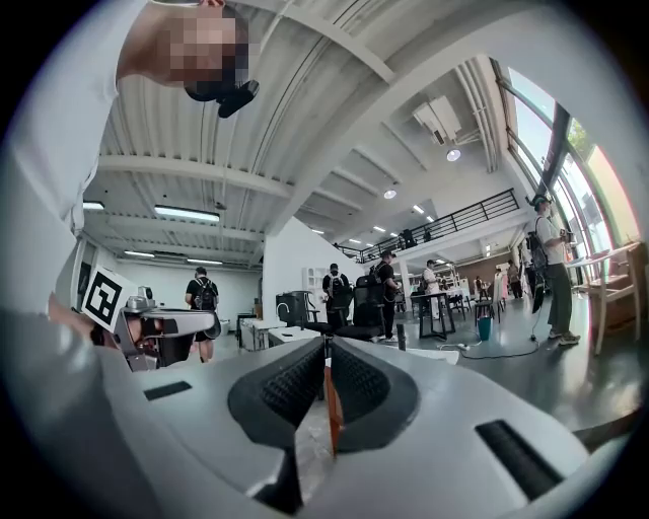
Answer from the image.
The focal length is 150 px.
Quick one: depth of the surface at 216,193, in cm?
roughly 225.3 centimetres
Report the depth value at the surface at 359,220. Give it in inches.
roughly 361.2 inches
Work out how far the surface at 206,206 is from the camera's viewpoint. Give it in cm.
roughly 252.4 centimetres
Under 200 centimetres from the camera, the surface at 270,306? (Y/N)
N
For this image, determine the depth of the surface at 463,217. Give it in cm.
roughly 491.1 centimetres
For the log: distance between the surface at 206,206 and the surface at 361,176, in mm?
roughly 6589 millimetres
